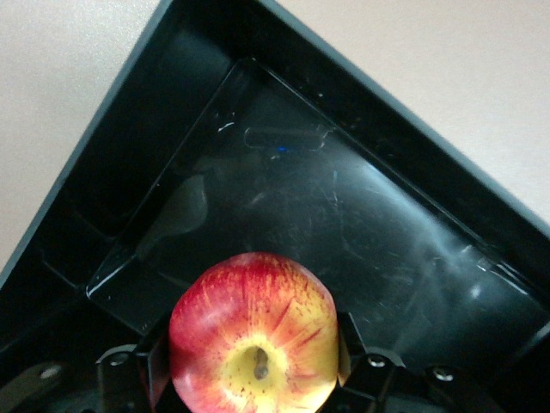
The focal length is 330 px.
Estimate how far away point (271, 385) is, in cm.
12.7
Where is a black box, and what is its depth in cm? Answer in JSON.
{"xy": [345, 224], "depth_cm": 23.9}
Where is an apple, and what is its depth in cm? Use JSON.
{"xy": [253, 335], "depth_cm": 12.5}
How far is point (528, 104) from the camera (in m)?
0.22
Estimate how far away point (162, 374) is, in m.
0.14
